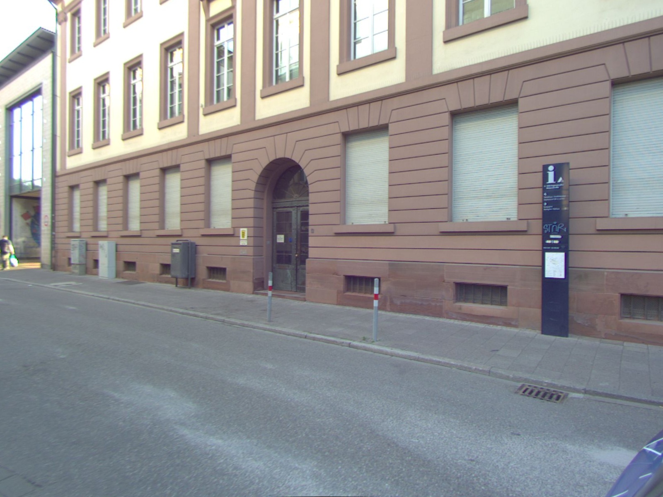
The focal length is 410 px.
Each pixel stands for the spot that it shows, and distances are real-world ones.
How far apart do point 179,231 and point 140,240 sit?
2632 millimetres

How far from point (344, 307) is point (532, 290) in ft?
12.8

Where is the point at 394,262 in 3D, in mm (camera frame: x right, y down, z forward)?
(1377, 299, 9032)

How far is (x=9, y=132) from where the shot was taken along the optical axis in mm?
25646

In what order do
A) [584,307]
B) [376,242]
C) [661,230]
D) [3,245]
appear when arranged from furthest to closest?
[3,245] → [376,242] → [584,307] → [661,230]

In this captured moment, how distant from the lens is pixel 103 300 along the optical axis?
11.3m

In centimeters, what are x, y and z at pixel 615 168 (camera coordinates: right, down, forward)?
(474, -129, 691)

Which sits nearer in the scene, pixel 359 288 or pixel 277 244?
pixel 359 288

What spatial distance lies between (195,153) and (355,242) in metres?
6.85

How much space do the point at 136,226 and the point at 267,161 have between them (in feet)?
25.5

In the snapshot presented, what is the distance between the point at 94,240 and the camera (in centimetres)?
1789

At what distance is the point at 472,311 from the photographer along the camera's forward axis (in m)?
8.05

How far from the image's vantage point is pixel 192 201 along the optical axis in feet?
44.6

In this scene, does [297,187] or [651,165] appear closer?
[651,165]

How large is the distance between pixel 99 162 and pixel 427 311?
15658mm

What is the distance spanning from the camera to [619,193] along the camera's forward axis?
6.85 meters

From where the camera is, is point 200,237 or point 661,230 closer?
point 661,230

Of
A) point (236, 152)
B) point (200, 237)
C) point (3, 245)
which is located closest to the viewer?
point (236, 152)

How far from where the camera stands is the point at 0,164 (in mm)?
26026

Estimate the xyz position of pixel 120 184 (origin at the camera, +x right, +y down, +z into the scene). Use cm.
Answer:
(-855, -251, 1649)

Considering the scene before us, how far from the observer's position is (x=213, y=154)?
507 inches

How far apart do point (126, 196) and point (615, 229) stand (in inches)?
643

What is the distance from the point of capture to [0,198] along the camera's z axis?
2611 cm
